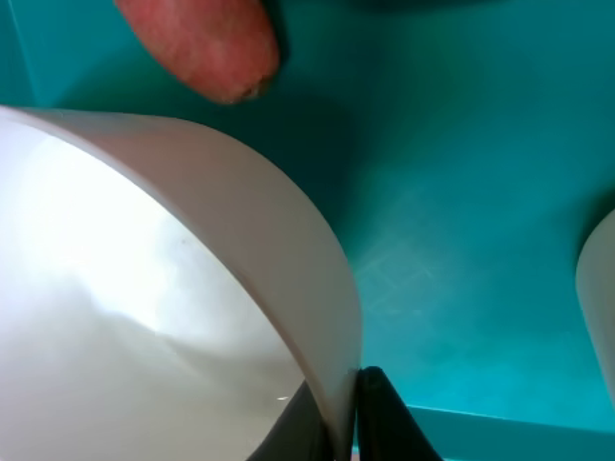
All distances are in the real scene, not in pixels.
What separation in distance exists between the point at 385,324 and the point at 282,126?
7.9 centimetres

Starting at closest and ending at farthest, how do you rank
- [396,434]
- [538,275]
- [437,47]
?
[396,434] → [437,47] → [538,275]

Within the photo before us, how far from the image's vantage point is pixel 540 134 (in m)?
0.114

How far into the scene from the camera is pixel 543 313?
0.140 m

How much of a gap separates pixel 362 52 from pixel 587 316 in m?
0.097

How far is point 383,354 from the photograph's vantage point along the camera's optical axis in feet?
0.537

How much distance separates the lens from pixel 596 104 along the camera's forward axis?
0.107 meters

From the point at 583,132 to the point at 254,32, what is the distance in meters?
0.089

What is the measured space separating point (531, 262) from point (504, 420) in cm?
7.5

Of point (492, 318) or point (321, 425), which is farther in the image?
point (492, 318)

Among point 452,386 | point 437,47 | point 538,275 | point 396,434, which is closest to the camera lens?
point 396,434

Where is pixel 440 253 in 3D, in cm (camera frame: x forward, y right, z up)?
(13.8, 4.3, -0.7)

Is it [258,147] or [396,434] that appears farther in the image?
[258,147]

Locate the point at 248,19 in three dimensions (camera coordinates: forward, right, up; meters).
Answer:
(0.096, -0.013, 0.046)

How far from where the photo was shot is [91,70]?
0.134 meters

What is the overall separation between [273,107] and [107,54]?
1.99 inches

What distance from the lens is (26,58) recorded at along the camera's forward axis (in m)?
0.137

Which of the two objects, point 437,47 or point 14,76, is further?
point 14,76

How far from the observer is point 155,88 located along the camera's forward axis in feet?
0.435

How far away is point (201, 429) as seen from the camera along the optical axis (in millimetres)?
142

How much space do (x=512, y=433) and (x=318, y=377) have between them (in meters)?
0.135

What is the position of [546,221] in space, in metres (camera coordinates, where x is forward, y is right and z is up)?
(0.125, 0.072, 0.003)

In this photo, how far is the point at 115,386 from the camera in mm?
144
